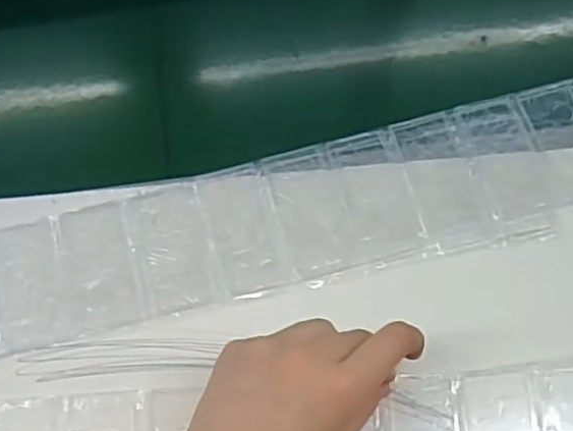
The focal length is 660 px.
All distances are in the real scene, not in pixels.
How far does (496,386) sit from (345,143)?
18.3 centimetres

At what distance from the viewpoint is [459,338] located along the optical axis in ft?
1.305

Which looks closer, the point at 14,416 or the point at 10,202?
the point at 14,416

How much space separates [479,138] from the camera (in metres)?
0.451

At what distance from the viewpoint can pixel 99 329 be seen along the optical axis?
0.397 m

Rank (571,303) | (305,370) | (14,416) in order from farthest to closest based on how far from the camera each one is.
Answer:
(571,303) > (14,416) > (305,370)

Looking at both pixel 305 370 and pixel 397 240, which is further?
pixel 397 240

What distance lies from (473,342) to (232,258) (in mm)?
155

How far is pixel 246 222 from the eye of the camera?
425 mm

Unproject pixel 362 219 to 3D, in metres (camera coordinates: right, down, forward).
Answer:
(0.049, 0.003, 0.429)

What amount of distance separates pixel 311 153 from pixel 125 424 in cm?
20.9

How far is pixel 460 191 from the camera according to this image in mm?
439

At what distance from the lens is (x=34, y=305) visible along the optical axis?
400 millimetres

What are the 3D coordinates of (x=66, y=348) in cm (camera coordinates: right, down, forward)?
(-13.3, 8.0, 39.2)

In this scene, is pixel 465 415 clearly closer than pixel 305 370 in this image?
No

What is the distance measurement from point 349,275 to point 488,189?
0.360 feet

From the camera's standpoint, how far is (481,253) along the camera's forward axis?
42.2 cm

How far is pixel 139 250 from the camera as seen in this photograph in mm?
416

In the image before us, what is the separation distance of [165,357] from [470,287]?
0.632 ft

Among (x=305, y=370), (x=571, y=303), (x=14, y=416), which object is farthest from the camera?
(x=571, y=303)

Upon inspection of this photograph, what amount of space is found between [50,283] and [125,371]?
0.074 meters

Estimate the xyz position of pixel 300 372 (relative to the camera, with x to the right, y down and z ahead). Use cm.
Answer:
(0.7, 7.5, 31.1)

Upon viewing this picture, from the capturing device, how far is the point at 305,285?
0.409 m
